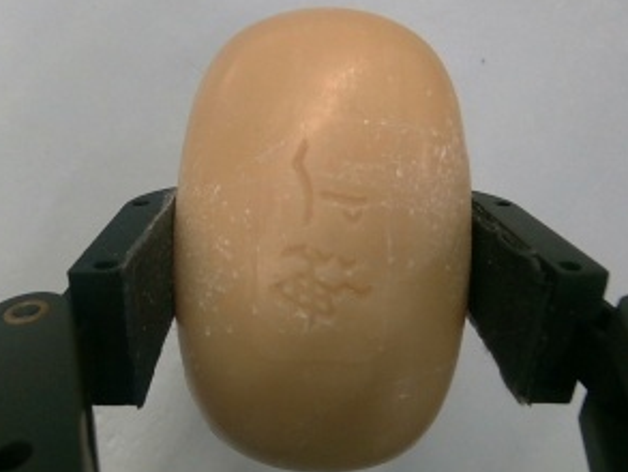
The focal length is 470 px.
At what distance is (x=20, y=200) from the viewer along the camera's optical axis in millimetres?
160

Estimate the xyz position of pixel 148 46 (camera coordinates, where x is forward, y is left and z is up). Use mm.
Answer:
(171, 62, 72)

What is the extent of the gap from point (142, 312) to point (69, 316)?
1.1 centimetres

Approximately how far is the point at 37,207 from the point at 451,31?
0.551ft

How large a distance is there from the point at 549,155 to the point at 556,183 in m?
0.01

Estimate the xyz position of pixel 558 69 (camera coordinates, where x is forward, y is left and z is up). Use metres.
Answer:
(0.183, -0.094, 0.064)

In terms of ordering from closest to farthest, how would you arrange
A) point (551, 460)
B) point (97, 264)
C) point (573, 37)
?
point (97, 264) < point (551, 460) < point (573, 37)

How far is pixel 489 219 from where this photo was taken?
9.3 centimetres

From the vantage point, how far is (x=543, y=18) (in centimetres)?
18.6

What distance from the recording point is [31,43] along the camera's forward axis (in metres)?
0.17

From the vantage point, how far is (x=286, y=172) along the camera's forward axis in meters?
0.07

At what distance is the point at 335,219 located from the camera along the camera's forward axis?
0.240ft

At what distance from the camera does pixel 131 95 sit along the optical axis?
0.17 m

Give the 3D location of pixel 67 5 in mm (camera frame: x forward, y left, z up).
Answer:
(171, 94, 88)

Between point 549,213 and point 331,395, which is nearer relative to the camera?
point 331,395

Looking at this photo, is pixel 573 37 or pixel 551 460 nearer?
pixel 551 460

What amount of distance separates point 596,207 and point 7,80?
0.734 ft

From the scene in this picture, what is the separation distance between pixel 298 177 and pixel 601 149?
15.5cm

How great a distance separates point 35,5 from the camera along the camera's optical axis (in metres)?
0.17

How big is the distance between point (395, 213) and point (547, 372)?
1.42 inches

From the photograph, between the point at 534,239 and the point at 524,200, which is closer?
the point at 534,239

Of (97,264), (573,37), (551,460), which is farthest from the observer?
(573,37)

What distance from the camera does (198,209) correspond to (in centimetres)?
7.9
